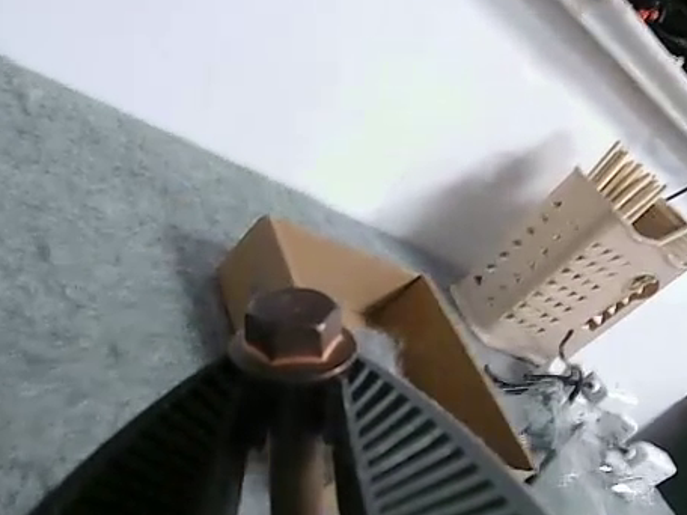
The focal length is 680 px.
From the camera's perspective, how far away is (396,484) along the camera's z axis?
91mm

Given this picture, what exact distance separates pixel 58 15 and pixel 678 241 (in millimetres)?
577

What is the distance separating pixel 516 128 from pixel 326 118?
19.5 centimetres

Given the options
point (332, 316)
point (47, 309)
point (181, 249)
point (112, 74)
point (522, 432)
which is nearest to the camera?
point (332, 316)

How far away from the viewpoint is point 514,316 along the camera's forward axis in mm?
654

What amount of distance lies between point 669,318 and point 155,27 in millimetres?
929

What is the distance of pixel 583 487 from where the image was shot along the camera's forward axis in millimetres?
533

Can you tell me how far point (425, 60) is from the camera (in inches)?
21.00

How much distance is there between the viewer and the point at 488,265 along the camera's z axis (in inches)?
26.73

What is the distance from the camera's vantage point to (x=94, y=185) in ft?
1.236

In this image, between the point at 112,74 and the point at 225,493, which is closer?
the point at 225,493

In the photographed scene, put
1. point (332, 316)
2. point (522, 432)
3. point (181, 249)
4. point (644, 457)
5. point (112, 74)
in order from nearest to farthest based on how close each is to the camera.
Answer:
point (332, 316), point (181, 249), point (112, 74), point (522, 432), point (644, 457)

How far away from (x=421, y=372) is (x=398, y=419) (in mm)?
360

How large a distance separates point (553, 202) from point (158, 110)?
37.5 centimetres

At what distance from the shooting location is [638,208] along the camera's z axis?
665mm

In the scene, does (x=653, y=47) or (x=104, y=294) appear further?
(x=653, y=47)

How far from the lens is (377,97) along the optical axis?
0.537m

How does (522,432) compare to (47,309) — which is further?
(522,432)

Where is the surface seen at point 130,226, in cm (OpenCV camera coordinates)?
(-11.8, -1.7, 37.2)

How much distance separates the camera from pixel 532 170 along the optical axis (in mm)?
675

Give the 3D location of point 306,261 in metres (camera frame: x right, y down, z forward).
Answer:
(-0.023, 0.002, 0.413)

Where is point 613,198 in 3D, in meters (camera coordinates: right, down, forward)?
(0.262, -0.058, 0.671)

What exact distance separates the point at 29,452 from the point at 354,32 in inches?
14.30
